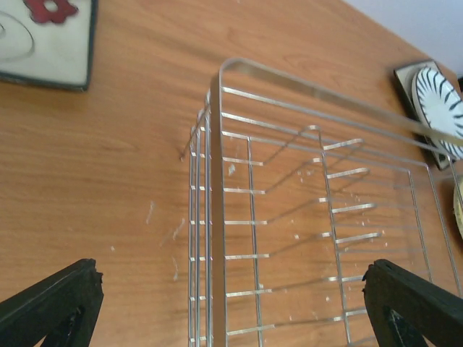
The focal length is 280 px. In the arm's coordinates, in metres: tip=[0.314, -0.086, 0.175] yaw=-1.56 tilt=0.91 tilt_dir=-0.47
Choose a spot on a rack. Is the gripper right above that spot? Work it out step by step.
Rack: at (314, 184)
Spot straight below the gripper: (131, 276)
Gap right in the image ≈ 0.213 m
Gap up in the image ≈ 0.110 m
Image right, in the arm's axes = (cos(yaw), sin(yaw)) = (cos(-1.56), sin(-1.56)) = (0.011, -1.000)
Image up, in the arm's axes = (-sin(yaw), cos(yaw)) = (1.000, 0.011)
Move = gap right × image right + gap up × image up = 0.213 × (0.011, -1.000) + 0.110 × (1.000, 0.011) = (0.112, -0.212) m
New position = tip + move = (0.314, -0.086) + (0.112, -0.212) = (0.426, -0.298) m
Length of the move = √(0.112² + (-0.212)²) = 0.240 m
Lined up (within 0.02 m)? 0.240 ≥ 0.02, so no
